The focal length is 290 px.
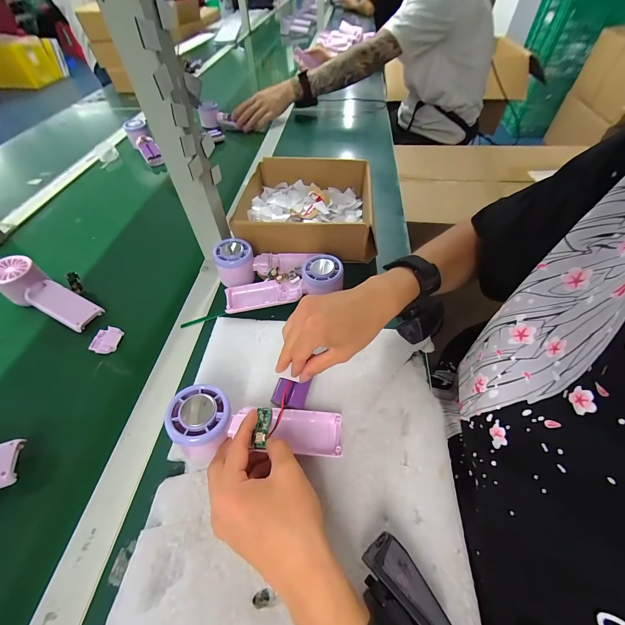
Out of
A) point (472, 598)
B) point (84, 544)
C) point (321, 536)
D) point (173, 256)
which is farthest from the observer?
point (173, 256)

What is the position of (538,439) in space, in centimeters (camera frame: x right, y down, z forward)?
(15.6, 8.8, 20.0)

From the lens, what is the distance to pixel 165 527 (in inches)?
10.10

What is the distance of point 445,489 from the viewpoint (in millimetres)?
270

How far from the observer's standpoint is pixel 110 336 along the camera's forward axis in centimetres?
39.1

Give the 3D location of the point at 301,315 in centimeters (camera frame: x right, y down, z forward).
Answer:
(-1.1, 0.3, 27.5)

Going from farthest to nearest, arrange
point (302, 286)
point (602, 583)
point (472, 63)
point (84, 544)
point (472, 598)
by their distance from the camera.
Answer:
1. point (472, 63)
2. point (302, 286)
3. point (84, 544)
4. point (472, 598)
5. point (602, 583)

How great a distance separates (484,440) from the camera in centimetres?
24.5

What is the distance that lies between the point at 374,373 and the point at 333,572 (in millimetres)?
194

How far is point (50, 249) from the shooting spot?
60.3 centimetres

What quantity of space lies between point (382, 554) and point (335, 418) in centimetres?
11.7

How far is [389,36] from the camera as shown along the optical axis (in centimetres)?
81.1

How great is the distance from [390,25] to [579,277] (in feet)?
3.186

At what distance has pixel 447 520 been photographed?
25.6cm

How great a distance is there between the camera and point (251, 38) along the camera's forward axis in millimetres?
1611

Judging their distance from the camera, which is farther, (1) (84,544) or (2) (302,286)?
(2) (302,286)

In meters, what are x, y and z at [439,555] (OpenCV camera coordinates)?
(0.105, 0.202, 0.240)

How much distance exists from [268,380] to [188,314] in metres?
0.160

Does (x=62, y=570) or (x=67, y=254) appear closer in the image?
(x=62, y=570)

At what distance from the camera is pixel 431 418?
0.307 m

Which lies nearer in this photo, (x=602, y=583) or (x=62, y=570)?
(x=602, y=583)

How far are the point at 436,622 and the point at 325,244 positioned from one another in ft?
1.327

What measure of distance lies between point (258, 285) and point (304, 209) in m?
0.177
